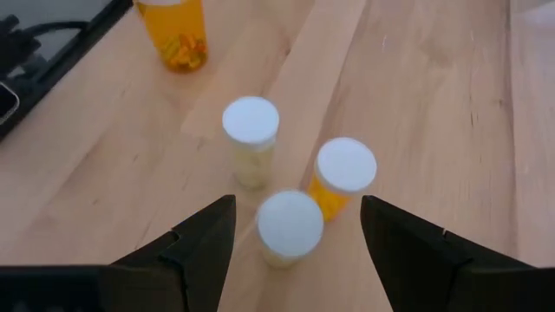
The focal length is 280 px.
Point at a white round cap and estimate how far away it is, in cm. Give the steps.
Position in the image: (251, 115)
Opposite edges: (222, 116), (277, 125)
Apparent size = √((277 - 222)² + (125 - 116)²) = 56 px
Actual size ≈ 2.6 cm
Depth = focal length × actual size / apparent size = 280 × 2.6 / 56 = 13.0 cm
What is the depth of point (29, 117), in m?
0.19
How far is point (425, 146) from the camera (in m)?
0.20
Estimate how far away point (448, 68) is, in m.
0.24
